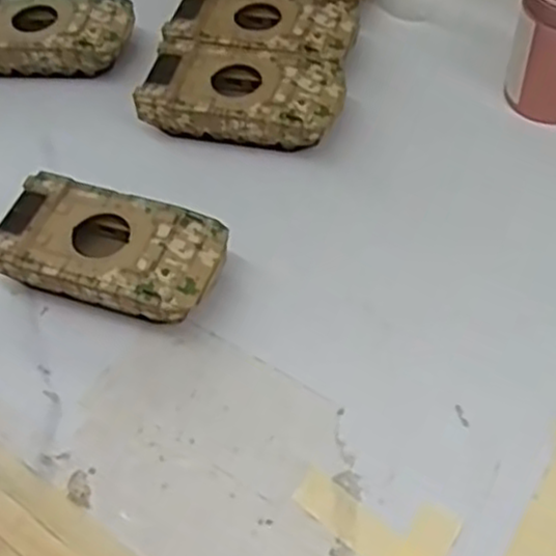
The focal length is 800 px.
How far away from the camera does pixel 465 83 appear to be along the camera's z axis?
0.416m

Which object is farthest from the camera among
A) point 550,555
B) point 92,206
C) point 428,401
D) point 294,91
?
point 294,91

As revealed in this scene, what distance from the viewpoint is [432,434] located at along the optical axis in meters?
0.297

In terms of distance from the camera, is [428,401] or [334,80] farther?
[334,80]

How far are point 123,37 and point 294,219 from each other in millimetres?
150

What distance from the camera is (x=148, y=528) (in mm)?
282

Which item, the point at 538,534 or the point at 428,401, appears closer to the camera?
the point at 538,534

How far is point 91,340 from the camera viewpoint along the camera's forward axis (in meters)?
0.332

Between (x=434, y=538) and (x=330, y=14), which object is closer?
(x=434, y=538)

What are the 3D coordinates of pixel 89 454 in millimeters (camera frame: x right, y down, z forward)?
(-71, 67, 301)

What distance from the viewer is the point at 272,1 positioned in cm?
42.6

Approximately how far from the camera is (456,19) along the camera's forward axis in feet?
1.485

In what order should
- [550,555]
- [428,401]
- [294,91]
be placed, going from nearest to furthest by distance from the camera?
[550,555] < [428,401] < [294,91]

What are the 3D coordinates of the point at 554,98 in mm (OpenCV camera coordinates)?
(133, -86, 384)

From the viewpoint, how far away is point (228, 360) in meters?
0.323

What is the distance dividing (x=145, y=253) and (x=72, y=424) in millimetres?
74

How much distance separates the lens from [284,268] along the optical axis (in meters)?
0.347

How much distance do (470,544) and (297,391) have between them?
0.275ft

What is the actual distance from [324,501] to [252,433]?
0.038 metres

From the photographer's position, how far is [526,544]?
271 millimetres

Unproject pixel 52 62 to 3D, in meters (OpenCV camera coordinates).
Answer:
(-0.119, -0.114, 0.420)

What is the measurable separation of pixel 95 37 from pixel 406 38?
0.168m

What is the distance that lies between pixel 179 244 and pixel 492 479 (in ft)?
0.499
